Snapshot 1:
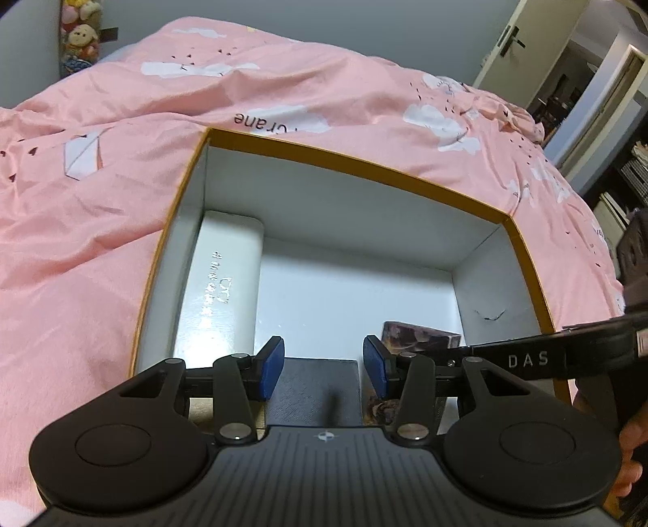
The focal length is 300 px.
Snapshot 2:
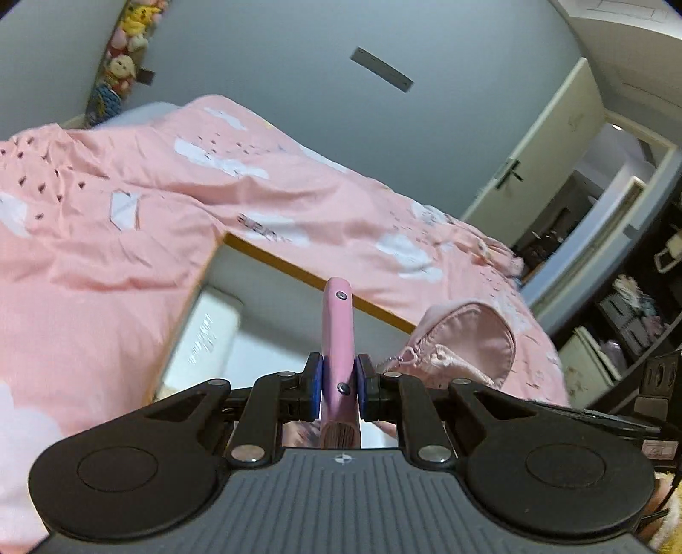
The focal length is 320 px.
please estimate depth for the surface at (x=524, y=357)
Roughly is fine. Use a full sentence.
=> The camera's distance to the surface at (x=524, y=357) comes out to 0.77 meters.
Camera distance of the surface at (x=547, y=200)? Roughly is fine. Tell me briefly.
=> The depth at the surface at (x=547, y=200) is 2.17 meters.
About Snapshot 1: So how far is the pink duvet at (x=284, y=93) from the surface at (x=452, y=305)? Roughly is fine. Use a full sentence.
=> A string stretched from the pink duvet at (x=284, y=93) to the surface at (x=452, y=305) would measure 0.40 meters.
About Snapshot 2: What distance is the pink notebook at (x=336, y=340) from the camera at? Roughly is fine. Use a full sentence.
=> The z-distance from the camera to the pink notebook at (x=336, y=340) is 0.15 meters.
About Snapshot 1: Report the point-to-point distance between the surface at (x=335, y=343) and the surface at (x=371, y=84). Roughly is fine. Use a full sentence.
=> distance from the surface at (x=335, y=343) to the surface at (x=371, y=84) is roughly 0.47 meters
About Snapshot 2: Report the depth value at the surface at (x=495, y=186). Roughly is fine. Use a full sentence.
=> The estimated depth of the surface at (x=495, y=186) from the camera is 1.92 meters.
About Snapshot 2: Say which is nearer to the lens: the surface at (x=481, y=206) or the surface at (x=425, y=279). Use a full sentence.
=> Between the surface at (x=481, y=206) and the surface at (x=425, y=279), the one more in the foreground is the surface at (x=425, y=279).
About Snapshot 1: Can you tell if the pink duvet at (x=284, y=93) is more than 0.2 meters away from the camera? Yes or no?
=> yes
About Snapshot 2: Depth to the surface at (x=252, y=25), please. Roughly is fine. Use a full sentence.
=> Relative to the camera, the surface at (x=252, y=25) sits at a depth of 1.34 meters.
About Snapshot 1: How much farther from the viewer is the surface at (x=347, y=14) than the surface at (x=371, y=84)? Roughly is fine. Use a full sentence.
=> Along the optical axis, the surface at (x=347, y=14) is offset behind the surface at (x=371, y=84) by 0.79 meters.
